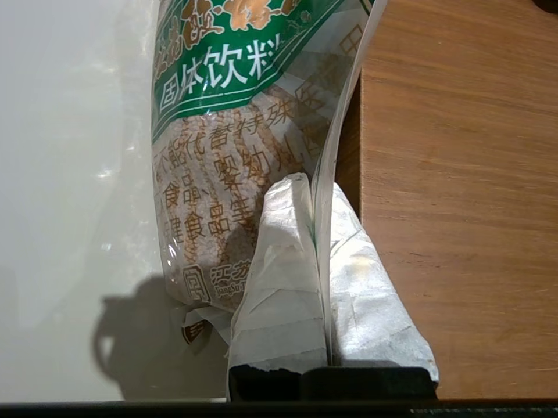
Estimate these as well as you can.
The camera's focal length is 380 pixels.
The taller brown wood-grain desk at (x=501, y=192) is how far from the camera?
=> Somewhere near 13.3 centimeters.
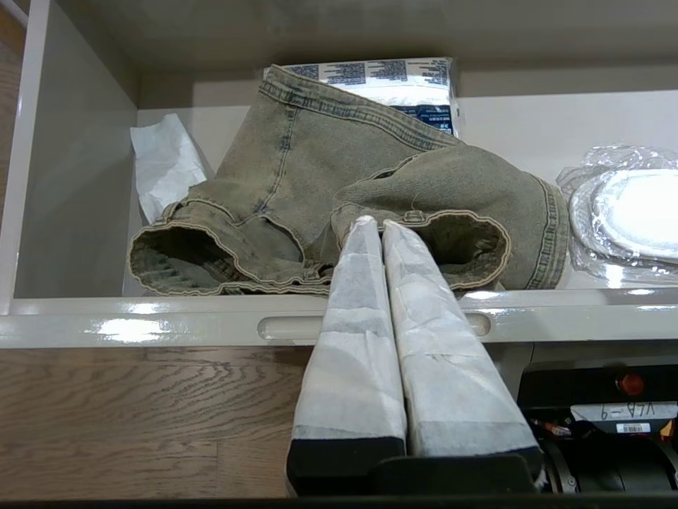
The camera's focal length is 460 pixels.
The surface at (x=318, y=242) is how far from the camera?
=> Somewhere near 43.3 centimeters.
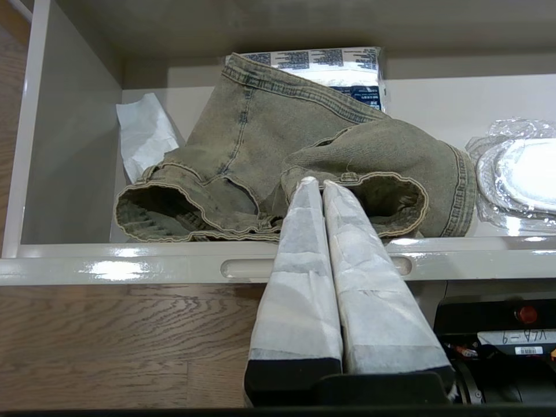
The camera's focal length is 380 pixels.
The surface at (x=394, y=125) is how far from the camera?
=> Somewhere near 38.7 centimeters.
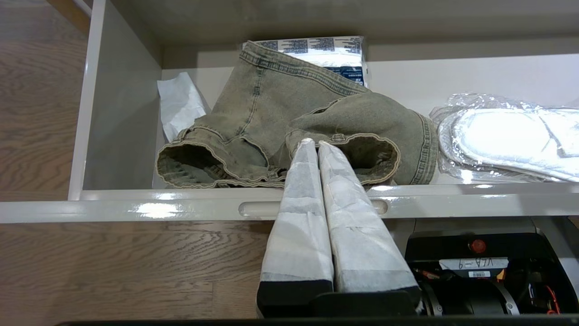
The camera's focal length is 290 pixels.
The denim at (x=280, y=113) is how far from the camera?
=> Somewhere near 44.6 centimeters.
